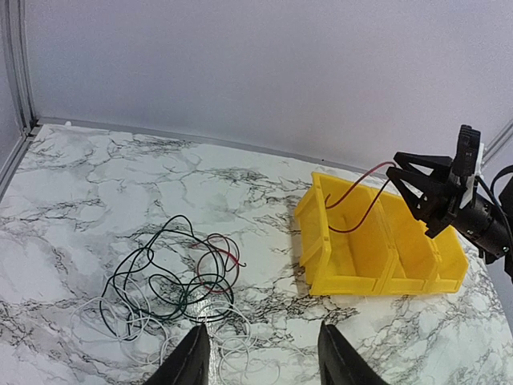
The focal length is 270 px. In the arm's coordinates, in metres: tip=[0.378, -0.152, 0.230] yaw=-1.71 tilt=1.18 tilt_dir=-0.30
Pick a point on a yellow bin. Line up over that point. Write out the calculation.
Yellow bin: at (385, 258)
Spot straight below the gripper: (192, 371)
Error right in the image ≈ 0.248 m
Error up in the image ≈ 0.149 m
Image right, in the arm's axes = (cos(yaw), sin(yaw)) = (cos(-1.71), sin(-1.71)) = (-0.139, -0.990)
Image up, in the arm's axes = (-sin(yaw), cos(yaw)) = (0.990, -0.139)
Move = error right * image right + error up * image up = 0.248 * (-0.139, -0.990) + 0.149 * (0.990, -0.139) = (0.113, -0.266) m
New position = tip + move = (0.378, -0.152) + (0.113, -0.266) = (0.491, -0.418) m
Length of the move = sqrt(0.113^2 + (-0.266)^2) = 0.289 m
Lined up before moving (within 0.02 m)? 0.289 >= 0.02, so no
